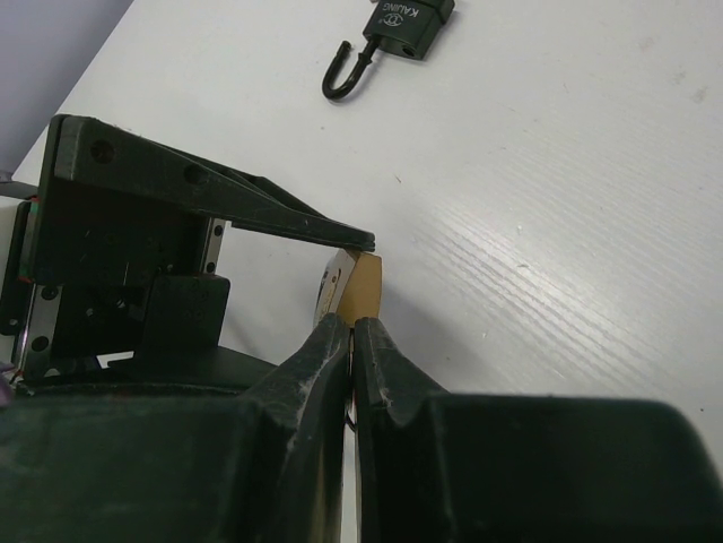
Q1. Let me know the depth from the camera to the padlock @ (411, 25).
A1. 32 centimetres

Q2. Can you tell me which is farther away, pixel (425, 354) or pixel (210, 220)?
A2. pixel (425, 354)

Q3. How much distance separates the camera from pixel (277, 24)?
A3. 43 centimetres

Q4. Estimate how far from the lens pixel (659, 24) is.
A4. 26 centimetres

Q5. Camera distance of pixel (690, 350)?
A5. 22 centimetres

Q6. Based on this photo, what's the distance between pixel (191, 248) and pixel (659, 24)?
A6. 30 centimetres

